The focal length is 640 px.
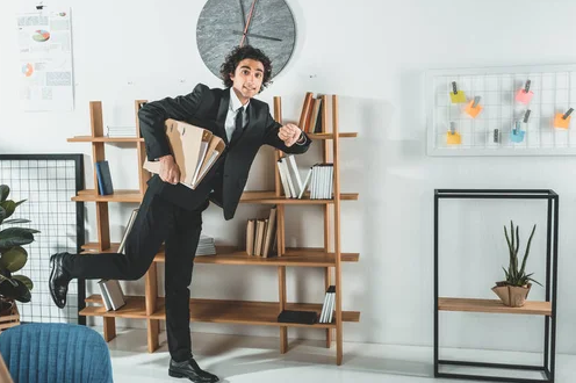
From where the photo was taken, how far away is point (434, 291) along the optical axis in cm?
361

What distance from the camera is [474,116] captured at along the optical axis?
12.5ft

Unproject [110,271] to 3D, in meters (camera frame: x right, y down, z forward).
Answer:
(-1.00, 0.45, 3.57)

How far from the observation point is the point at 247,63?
3.57 metres

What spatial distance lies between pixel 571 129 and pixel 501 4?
0.83m

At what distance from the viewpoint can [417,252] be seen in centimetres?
400

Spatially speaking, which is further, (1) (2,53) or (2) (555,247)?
(1) (2,53)

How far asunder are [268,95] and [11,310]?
6.84 feet

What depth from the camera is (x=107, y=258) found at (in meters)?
3.58

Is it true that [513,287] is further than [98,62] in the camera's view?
No

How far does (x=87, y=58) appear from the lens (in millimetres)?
4245

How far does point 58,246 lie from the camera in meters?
4.46

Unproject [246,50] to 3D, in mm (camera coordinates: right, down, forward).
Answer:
(-235, -802, 3607)

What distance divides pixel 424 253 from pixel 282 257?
2.90 feet

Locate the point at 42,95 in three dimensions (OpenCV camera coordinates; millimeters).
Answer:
(-1690, -659, 4323)

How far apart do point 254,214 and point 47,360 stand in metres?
2.22

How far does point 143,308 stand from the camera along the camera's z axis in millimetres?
4148

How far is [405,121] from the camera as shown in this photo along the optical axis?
3913mm

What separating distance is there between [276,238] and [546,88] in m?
1.81

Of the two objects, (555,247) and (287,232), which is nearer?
(555,247)

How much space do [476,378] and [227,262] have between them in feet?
5.12
